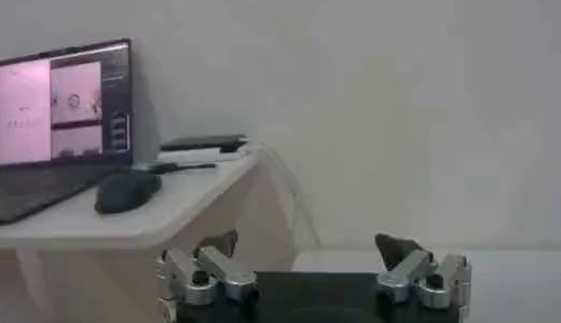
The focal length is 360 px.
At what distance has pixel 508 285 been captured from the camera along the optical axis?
0.514m

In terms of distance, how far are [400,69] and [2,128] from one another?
2.845 feet

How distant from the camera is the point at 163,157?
0.662 meters

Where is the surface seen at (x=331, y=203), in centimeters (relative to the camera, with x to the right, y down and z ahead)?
(9.8, 8.0, 67.6)

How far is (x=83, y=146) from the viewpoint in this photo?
2.422 ft

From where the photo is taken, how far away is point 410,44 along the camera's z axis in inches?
22.97

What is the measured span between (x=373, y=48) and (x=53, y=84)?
26.77 inches

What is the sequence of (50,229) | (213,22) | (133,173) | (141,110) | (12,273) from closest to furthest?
(50,229)
(133,173)
(213,22)
(141,110)
(12,273)

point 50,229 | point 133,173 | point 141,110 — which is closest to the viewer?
point 50,229

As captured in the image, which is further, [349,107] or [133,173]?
[349,107]

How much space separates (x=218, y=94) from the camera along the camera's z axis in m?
0.702

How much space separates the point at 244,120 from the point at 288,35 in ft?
0.590

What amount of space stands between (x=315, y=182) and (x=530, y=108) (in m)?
0.377

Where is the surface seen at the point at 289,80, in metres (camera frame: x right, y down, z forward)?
(0.018, -0.150, 0.656)

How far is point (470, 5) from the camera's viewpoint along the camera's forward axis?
1.790ft

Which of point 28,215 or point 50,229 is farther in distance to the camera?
point 28,215

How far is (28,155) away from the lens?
30.90 inches

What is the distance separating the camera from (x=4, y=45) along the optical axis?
0.837 m

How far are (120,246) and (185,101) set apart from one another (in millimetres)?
403

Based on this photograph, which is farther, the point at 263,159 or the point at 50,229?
the point at 263,159

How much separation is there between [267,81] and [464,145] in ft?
1.204

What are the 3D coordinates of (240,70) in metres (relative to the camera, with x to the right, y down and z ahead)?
(-0.077, -0.173, 0.680)

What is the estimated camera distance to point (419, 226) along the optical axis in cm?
63.7
